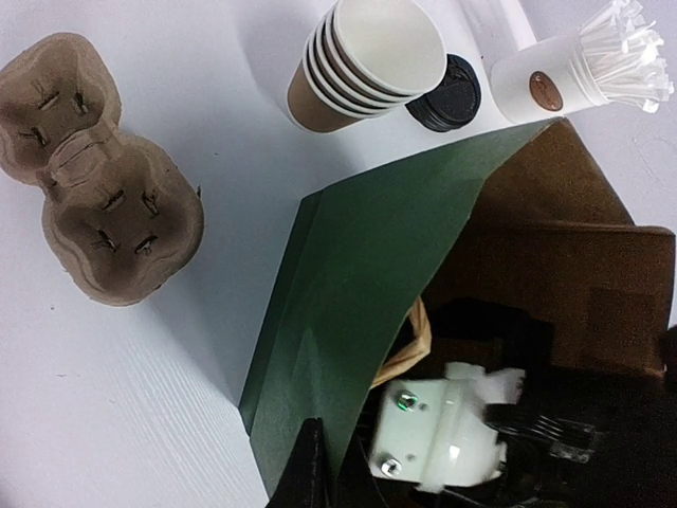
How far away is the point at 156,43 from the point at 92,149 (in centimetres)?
14.7

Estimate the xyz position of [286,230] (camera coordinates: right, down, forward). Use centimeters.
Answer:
(-3.9, -1.6, 32.7)

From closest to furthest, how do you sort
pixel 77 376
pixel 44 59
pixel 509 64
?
pixel 44 59 < pixel 77 376 < pixel 509 64

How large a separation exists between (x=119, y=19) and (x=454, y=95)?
1.176ft

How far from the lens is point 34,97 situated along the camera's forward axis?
20.1 cm

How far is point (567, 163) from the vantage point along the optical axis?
5.36 inches

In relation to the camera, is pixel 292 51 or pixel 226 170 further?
pixel 292 51

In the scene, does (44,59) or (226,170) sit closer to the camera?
(44,59)

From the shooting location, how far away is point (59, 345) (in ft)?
0.807

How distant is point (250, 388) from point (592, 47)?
19.75 inches

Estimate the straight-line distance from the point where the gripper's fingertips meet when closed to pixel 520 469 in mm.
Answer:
99

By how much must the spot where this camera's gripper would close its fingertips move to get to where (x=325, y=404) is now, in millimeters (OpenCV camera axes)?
(-1, -12, -5)

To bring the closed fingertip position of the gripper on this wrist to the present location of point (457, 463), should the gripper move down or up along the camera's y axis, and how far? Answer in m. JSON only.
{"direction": "down", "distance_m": 0.027}

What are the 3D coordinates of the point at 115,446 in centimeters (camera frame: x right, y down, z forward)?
(-19.9, 18.6, 26.1)

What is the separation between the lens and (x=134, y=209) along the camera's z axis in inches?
9.96

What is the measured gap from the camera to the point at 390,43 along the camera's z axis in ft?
0.692

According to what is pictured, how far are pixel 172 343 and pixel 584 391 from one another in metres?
0.298

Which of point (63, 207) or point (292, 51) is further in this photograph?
point (292, 51)

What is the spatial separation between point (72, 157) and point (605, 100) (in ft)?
1.738

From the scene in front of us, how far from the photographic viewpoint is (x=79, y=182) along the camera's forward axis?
0.199 meters

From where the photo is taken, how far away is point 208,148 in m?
0.299

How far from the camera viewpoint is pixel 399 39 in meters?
0.216

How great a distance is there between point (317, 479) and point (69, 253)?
22.0cm

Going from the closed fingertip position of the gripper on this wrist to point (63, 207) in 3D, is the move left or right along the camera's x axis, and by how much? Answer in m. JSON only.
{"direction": "left", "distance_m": 0.184}

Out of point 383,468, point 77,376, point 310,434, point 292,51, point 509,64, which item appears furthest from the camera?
point 509,64

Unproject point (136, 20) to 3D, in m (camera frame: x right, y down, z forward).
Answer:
(-0.185, -0.220, 0.266)

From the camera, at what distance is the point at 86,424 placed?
0.251 m
